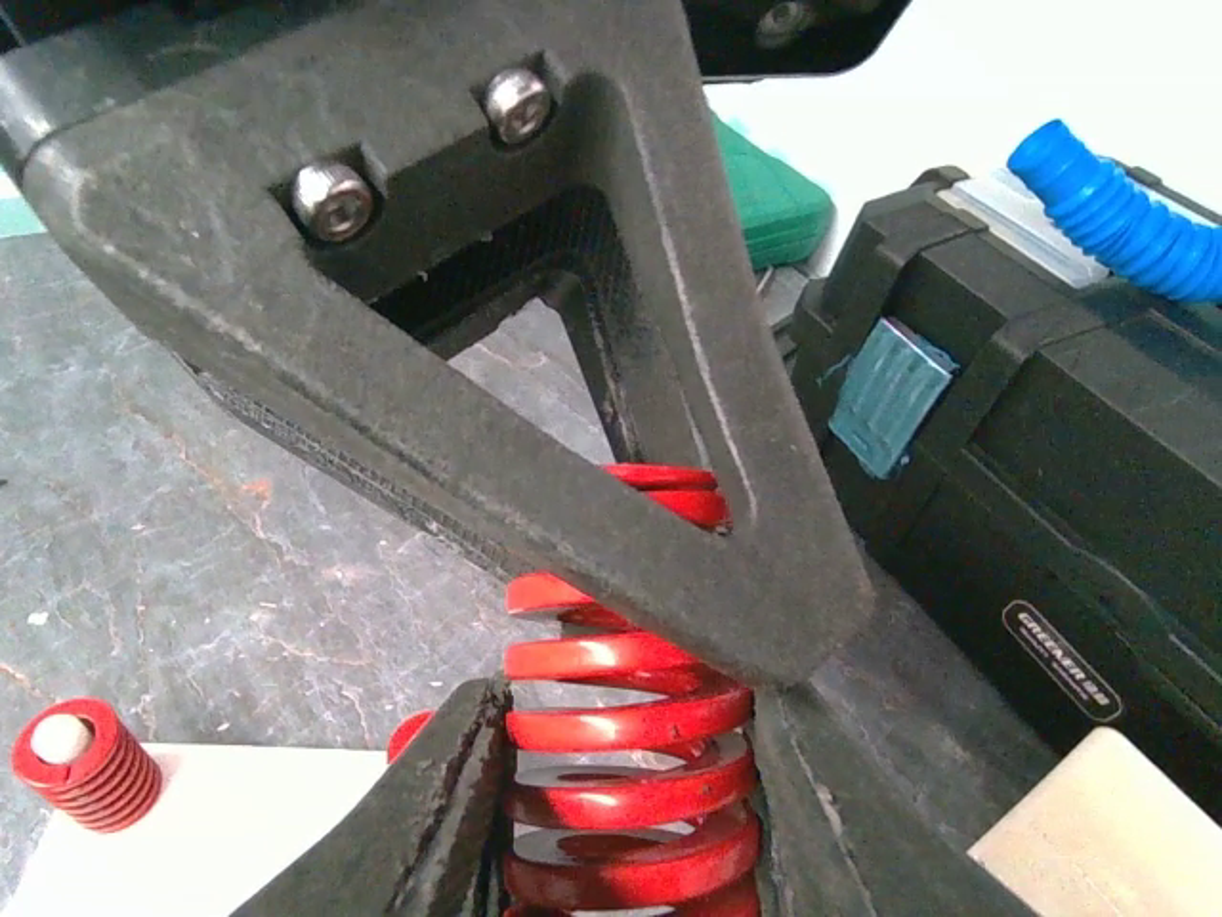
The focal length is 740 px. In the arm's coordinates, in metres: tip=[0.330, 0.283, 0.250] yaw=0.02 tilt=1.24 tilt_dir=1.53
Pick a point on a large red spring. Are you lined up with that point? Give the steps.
Large red spring: pixel (79, 755)
Spot straight below the gripper: (612, 711)
Error right in the image ≈ -0.149 m
Error up in the image ≈ 0.051 m (measured parallel to the ground, though from here the point appears below the landing spot)
Image right, in the arm's axes = (cos(yaw), sin(yaw)) = (cos(0.02), sin(0.02)) = (1.000, 0.020)
Image up, in the arm's axes = (-sin(yaw), cos(yaw)) = (-0.020, 1.000)
Move = error right × image right + error up × image up = -0.149 × (1.000, 0.020) + 0.051 × (-0.020, 1.000) = (-0.150, 0.048) m
New position = tip + move = (0.330, 0.283) + (-0.150, 0.048) = (0.180, 0.331) m
Length of the move = √((-0.150)² + 0.048²) = 0.157 m
Lined up (within 0.02 m)? 0.157 ≥ 0.02, so no
